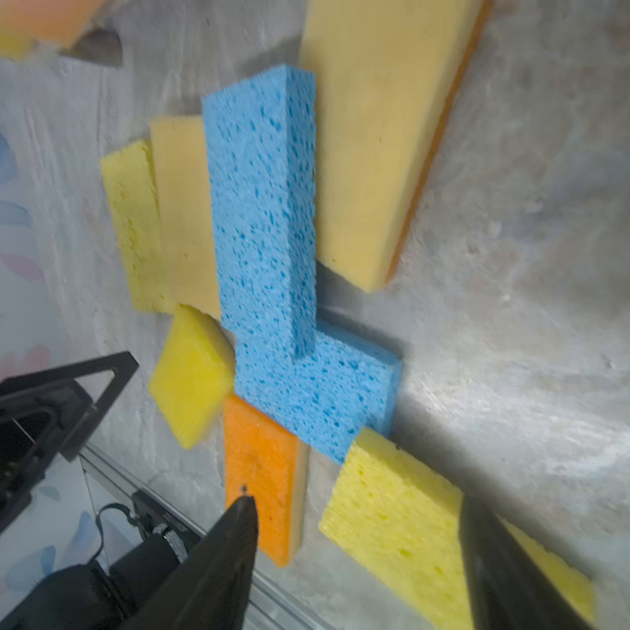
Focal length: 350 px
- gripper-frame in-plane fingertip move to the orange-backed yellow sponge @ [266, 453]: left 6 centimetres, down 10 centimetres
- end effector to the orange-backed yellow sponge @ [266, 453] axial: 12 centimetres
